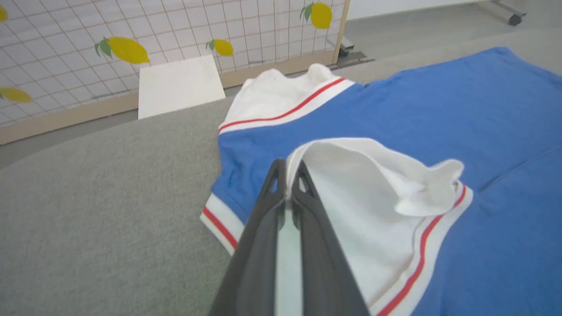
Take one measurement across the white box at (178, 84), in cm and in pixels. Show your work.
Real span ~ 20.6 cm
Edges: (139, 94), (219, 75)
Apparent span = sqrt((219 - 139)**2 + (94 - 75)**2) = 82 px
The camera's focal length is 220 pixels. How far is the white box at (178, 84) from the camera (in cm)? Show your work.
Depth = focal length * real span / apparent span = 220 * 20.6 / 82 = 55.3 cm
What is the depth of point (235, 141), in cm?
19.2
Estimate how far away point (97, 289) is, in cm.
13.7
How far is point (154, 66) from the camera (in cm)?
59.5
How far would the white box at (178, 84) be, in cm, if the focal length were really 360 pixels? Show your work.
Depth = focal length * real span / apparent span = 360 * 20.6 / 82 = 90.4 cm
